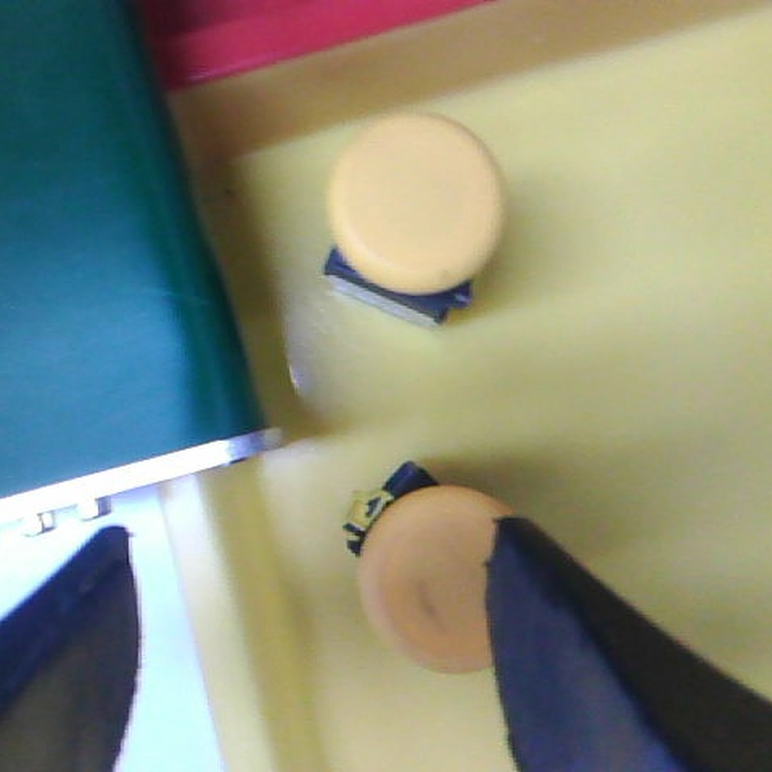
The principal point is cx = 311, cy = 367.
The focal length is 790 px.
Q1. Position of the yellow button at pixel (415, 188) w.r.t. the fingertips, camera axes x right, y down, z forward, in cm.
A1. 1.9, -7.0, 5.4

